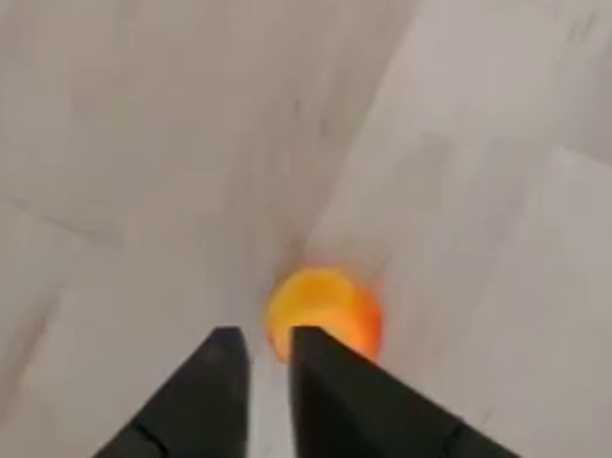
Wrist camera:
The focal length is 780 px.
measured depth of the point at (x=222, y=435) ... 7.2 cm.
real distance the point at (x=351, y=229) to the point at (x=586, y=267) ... 6.1 cm.
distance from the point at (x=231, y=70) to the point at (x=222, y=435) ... 15.1 cm.
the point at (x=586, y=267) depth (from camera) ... 21.6 cm.
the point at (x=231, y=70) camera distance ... 20.9 cm.
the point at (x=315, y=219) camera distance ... 21.5 cm.
